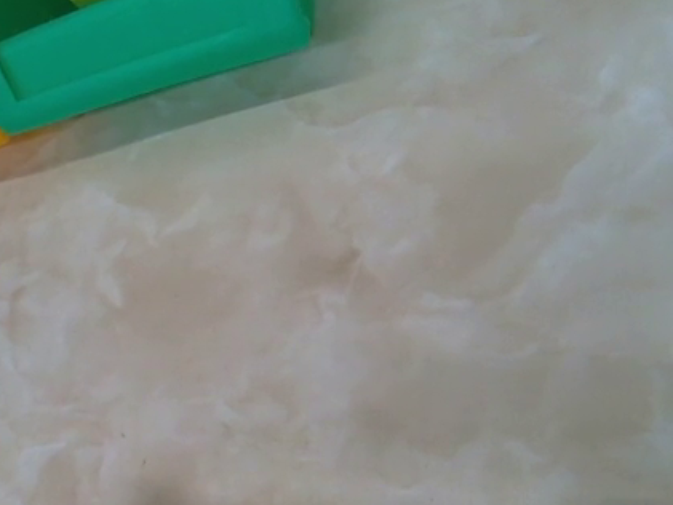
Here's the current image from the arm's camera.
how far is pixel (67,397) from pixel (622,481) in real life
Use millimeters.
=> 169 millimeters
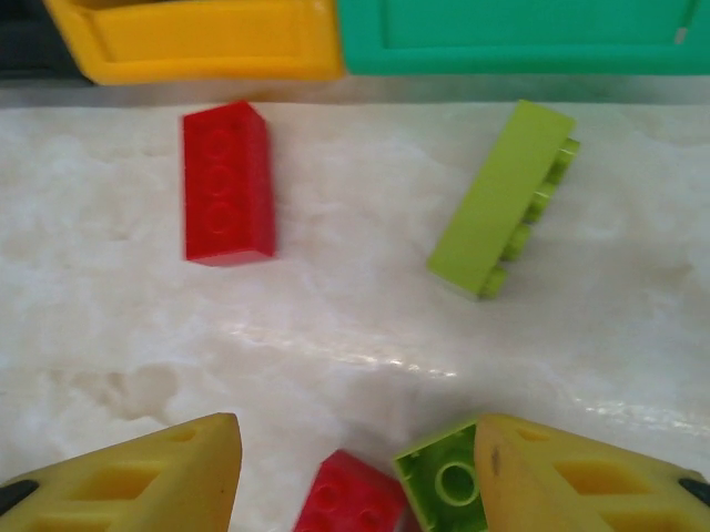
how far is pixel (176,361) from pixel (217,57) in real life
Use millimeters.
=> 131 millimeters
